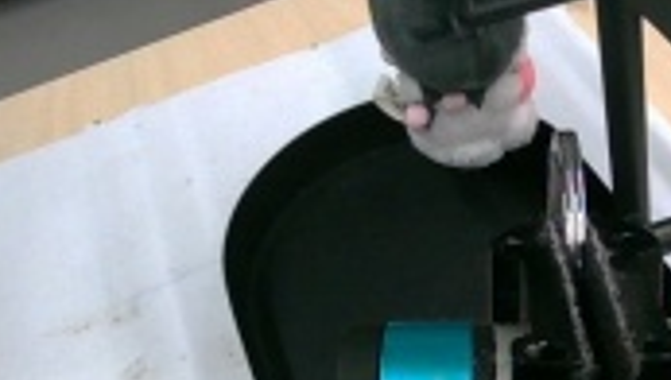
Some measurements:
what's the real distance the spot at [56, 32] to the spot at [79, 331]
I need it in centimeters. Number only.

165

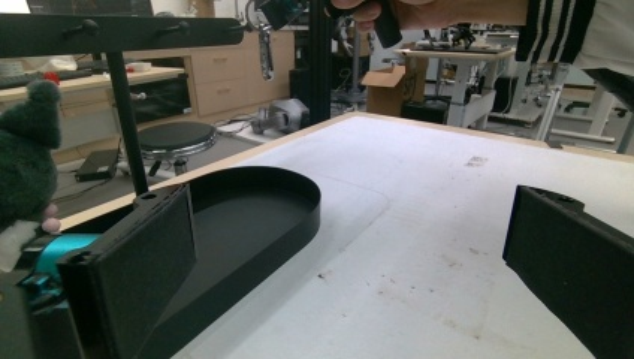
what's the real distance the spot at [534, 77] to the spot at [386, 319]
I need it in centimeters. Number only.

430

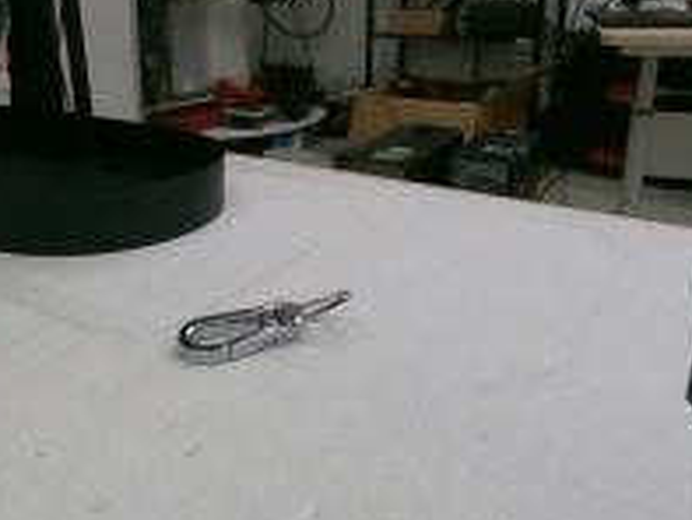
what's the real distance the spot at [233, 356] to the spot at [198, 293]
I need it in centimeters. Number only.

6

